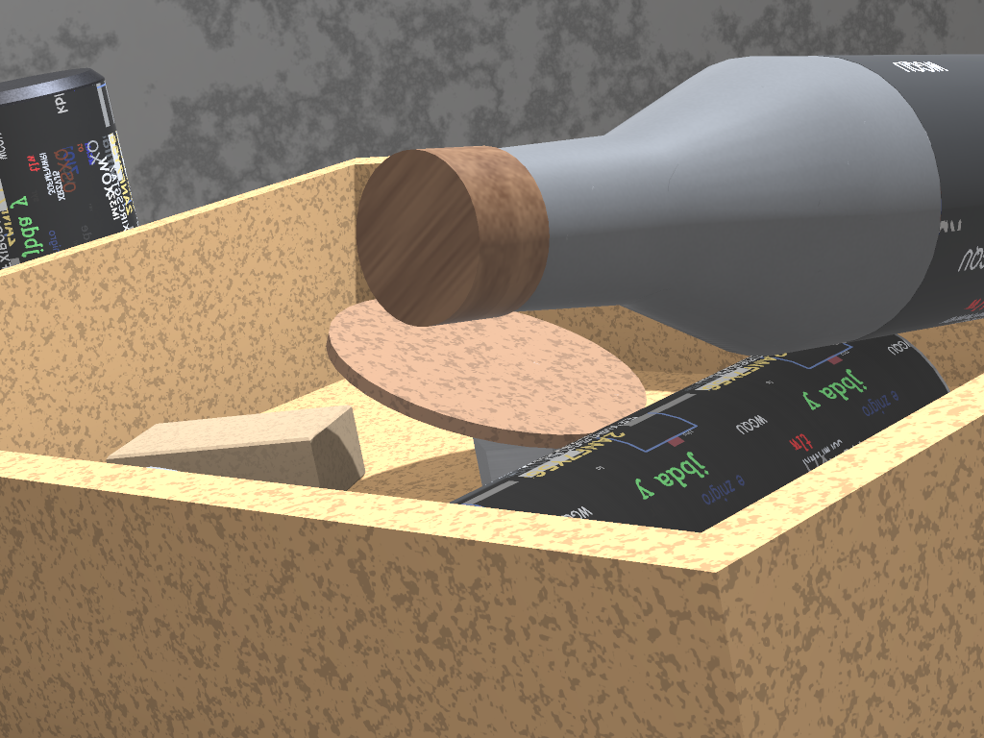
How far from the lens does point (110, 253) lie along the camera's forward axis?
26.42 inches

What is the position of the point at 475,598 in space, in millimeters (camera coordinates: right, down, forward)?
(-2, 34, 312)

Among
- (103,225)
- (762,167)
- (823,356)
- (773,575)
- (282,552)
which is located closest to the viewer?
(773,575)

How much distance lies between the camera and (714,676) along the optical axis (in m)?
0.282

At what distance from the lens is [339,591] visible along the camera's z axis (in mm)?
335

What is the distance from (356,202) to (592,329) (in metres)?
0.110

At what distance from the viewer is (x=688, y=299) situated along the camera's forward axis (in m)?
0.392

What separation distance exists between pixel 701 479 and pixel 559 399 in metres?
0.155

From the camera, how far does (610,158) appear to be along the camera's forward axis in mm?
374

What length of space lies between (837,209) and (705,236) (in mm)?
29

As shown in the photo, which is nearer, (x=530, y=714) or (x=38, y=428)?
(x=530, y=714)

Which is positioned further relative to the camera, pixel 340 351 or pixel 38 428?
pixel 38 428

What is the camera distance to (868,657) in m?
0.302

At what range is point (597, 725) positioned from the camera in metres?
0.302

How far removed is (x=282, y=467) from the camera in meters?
0.589

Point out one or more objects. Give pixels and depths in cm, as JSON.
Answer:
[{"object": "bottle", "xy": [711, 209], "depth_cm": 38.3}]

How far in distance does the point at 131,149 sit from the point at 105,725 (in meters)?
2.929

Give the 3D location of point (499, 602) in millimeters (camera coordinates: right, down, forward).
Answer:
(1, 34, 309)
